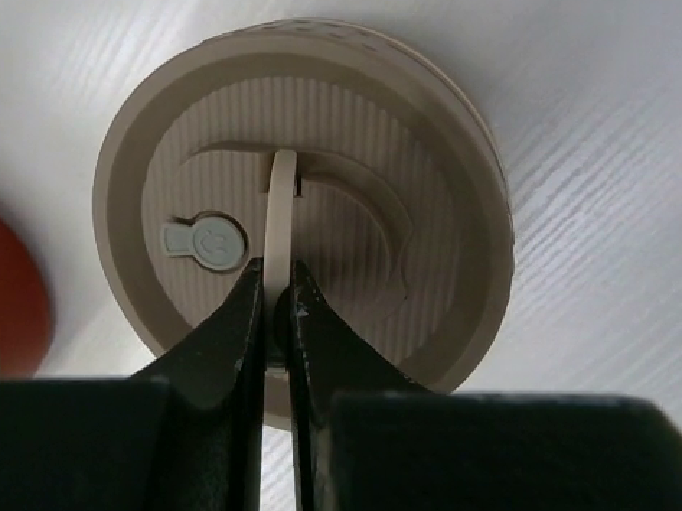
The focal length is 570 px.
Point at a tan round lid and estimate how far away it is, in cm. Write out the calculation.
Position in the image: (403, 236)
Edge pixels: (98, 167), (509, 222)
Size in the image = √((509 − 98)² + (222 − 167)²) = 415 px
Actual size ≈ 10.5 cm
Depth = focal length × actual size / size in the image = 570 × 10.5 / 415 = 14.4 cm
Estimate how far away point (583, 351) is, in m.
0.193
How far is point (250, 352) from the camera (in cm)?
8.5
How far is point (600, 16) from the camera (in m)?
0.163
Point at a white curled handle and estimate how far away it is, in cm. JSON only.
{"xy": [279, 233], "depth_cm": 12.4}
